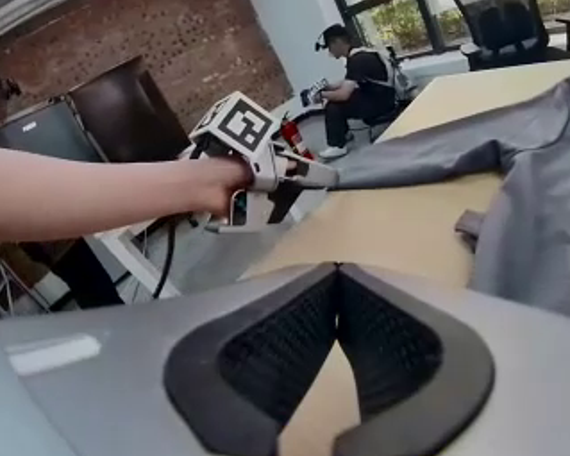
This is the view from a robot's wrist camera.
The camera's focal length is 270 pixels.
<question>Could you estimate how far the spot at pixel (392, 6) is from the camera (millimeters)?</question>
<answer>Approximately 1671 millimeters.</answer>
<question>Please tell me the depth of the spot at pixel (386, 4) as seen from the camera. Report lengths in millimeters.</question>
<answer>Approximately 1694 millimeters.</answer>
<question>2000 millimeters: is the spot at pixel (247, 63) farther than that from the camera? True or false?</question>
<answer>True.</answer>
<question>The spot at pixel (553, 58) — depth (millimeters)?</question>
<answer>Approximately 696 millimeters.</answer>
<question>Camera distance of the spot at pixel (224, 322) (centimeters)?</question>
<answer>Approximately 8.5 centimeters.</answer>
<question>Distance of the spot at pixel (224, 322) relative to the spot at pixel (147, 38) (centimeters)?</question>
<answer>Approximately 315.5 centimeters.</answer>
